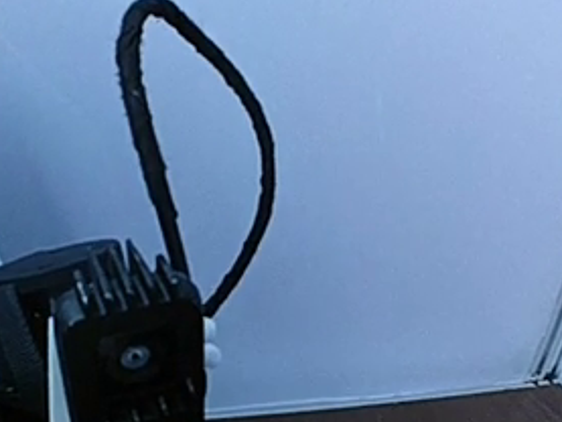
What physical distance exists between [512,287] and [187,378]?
743 millimetres

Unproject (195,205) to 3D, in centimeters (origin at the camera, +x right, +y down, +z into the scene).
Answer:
(-8.0, -0.5, 64.4)

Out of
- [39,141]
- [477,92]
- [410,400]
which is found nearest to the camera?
[39,141]

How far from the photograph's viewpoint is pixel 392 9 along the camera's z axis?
2.101ft

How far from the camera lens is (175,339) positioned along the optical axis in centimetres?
15.9

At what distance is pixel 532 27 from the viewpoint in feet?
2.309

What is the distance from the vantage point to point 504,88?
28.37 inches

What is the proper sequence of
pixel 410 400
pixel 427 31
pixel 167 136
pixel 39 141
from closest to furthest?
pixel 39 141
pixel 167 136
pixel 427 31
pixel 410 400

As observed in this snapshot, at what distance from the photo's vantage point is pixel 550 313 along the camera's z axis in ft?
2.893

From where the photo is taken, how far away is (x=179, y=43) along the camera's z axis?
58.0cm

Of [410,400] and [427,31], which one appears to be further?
[410,400]

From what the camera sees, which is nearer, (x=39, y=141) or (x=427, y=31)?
(x=39, y=141)

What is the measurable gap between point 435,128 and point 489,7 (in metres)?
0.142

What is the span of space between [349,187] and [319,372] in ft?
0.735

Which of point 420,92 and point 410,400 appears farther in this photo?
point 410,400

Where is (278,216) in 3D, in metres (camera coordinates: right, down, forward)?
(-0.002, 0.005, 0.681)

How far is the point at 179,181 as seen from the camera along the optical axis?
0.628 metres

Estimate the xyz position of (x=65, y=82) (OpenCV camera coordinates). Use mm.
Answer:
(-178, -112, 558)

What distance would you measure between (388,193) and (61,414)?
56.4 cm

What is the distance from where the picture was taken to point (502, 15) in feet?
2.250

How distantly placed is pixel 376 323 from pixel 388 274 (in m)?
0.062

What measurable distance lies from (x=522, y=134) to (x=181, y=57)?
0.396 meters

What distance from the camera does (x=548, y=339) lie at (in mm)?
894
